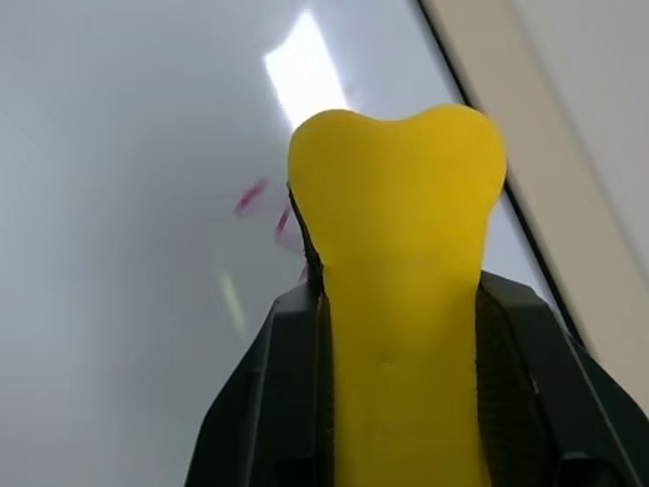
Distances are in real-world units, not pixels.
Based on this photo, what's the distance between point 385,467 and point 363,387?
0.013 m

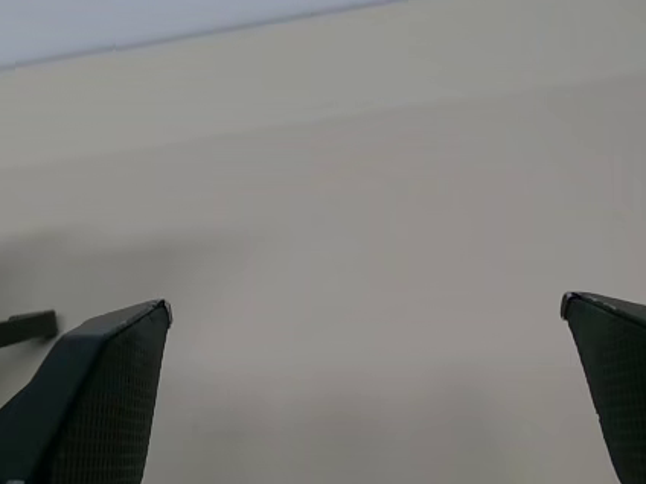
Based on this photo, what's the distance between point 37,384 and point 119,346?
0.013 m

